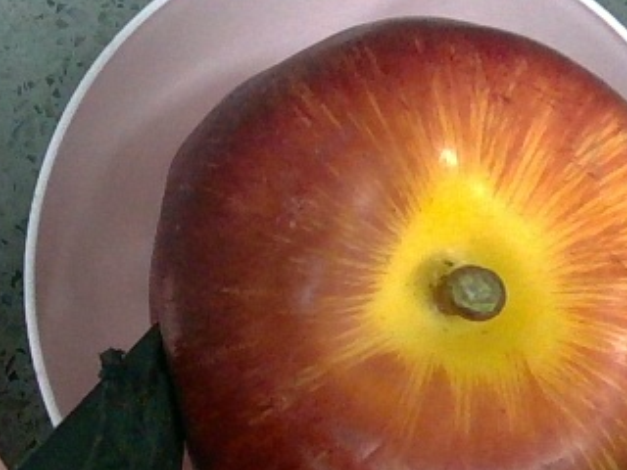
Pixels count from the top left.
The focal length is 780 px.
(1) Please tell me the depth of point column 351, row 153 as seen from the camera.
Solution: 85 mm
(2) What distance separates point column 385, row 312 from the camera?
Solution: 83 mm
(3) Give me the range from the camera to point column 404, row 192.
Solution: 85 mm
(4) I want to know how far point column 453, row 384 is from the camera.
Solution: 83 mm
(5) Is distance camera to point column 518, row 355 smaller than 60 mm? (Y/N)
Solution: N
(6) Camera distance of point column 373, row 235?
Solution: 84 mm
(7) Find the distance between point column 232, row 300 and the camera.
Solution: 85 mm
